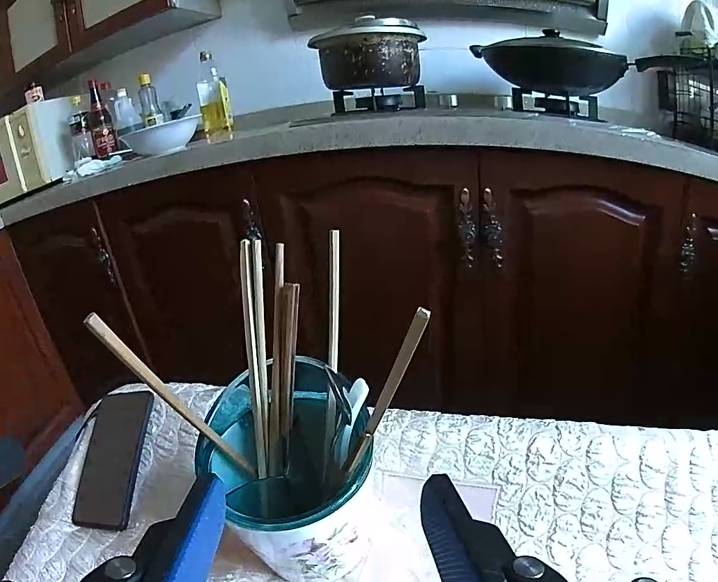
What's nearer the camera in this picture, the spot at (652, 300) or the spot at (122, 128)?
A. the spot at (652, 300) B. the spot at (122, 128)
A
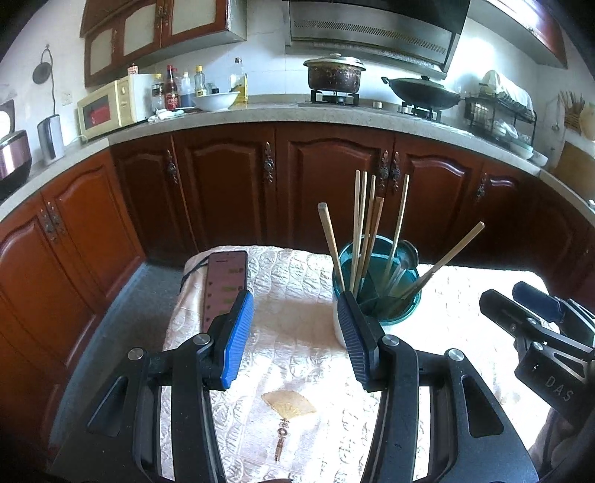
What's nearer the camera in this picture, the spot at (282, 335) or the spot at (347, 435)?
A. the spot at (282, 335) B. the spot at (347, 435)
B
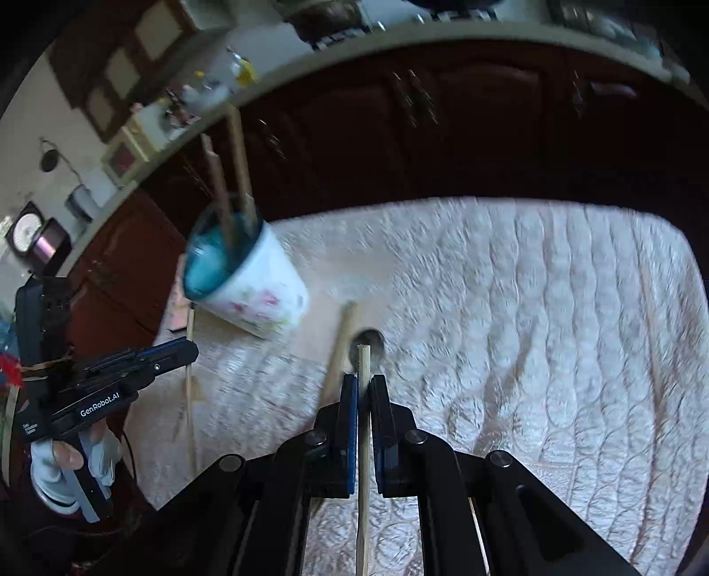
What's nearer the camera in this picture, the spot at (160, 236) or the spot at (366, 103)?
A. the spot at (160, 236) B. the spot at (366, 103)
B
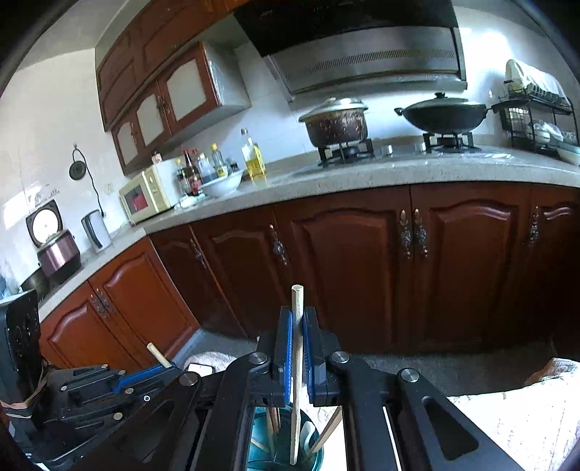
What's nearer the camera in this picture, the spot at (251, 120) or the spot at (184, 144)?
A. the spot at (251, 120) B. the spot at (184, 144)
A
